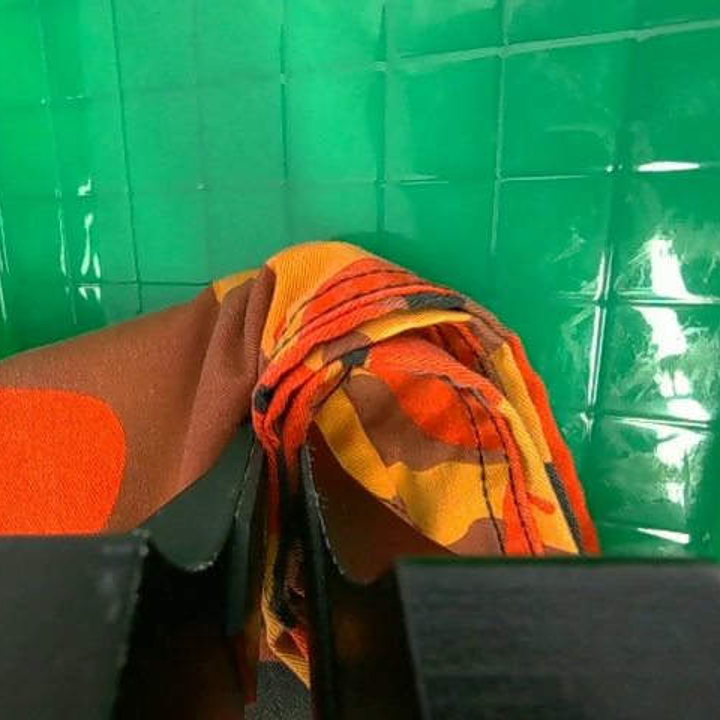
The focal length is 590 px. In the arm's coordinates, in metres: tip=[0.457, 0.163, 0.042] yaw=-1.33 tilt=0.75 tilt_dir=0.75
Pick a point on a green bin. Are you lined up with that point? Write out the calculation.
Green bin: pixel (239, 120)
Spot straight below the gripper: (307, 414)
Gap right in the picture ≈ -0.019 m
Gap up in the picture ≈ 0.079 m
Picture right, in the arm's axes = (cos(yaw), sin(yaw)) = (cos(-1.33), sin(-1.33)) = (0.238, -0.971)
Picture up, in the arm's axes = (-sin(yaw), cos(yaw)) = (0.971, 0.238)
Move = gap right * picture right + gap up * picture up = -0.019 * (0.238, -0.971) + 0.079 * (0.971, 0.238) = (0.072, 0.037) m
Goal = tip + move = (0.457, 0.163) + (0.072, 0.037) = (0.529, 0.200) m
Distance to move = sqrt(0.072^2 + 0.037^2) = 0.081 m
Lined up (within 0.02 m)? 0.081 >= 0.02, so no
